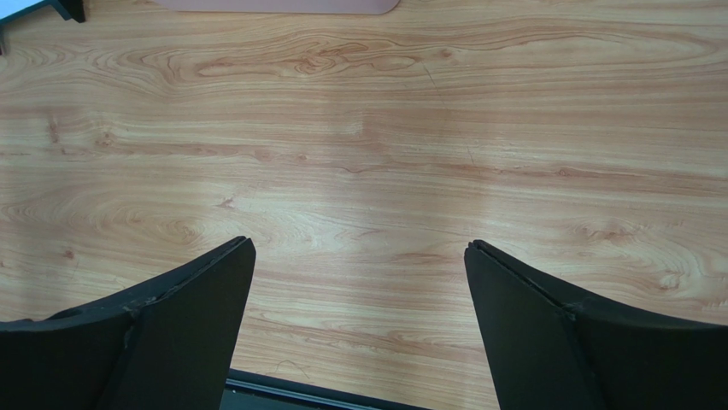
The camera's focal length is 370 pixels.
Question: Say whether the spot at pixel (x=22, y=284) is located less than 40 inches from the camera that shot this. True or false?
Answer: true

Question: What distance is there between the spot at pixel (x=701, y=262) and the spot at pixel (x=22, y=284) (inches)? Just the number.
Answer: 32.3

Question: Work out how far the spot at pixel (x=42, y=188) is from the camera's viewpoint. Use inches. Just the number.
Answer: 20.1

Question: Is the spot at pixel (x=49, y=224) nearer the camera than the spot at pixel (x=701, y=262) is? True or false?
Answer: false

